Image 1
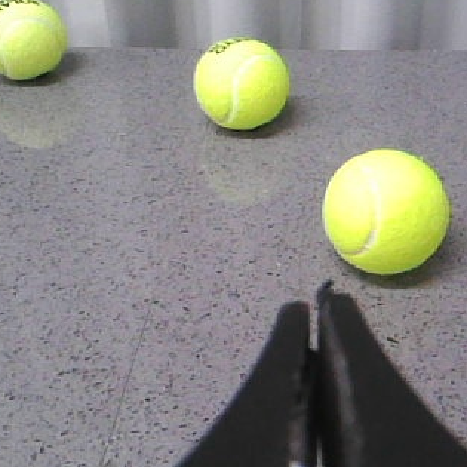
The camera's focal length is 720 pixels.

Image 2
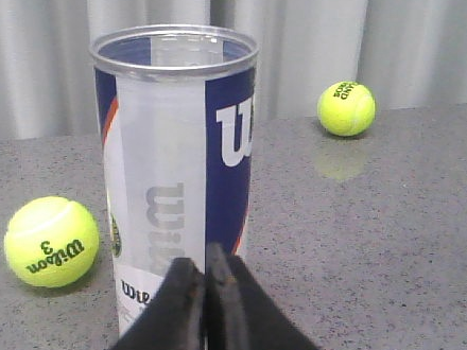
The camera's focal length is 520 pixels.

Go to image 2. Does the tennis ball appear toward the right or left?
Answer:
Left.
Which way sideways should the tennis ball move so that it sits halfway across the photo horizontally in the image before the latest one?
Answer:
Left.
